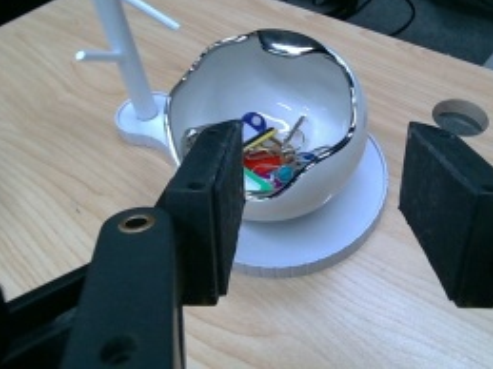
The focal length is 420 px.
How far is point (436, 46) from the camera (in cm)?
153.6
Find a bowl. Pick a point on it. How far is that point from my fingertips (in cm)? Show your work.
Where the fingertips would meet: pixel (323, 164), depth ≈ 11.2 cm
Bowl: pixel (267, 78), depth ≈ 33.3 cm
Ahead = object depth - fingertip depth = 33.3 - 11.2 = 22.1 cm
Right of the fingertips ≈ -2.7 cm
Down from the fingertips ≈ -5.6 cm
Total distance = √(ahead² + right² + down²) = √(22.1² + (-2.7)² + (-5.6)²) = 23.0 cm
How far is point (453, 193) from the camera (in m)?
0.079
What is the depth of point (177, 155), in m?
0.270
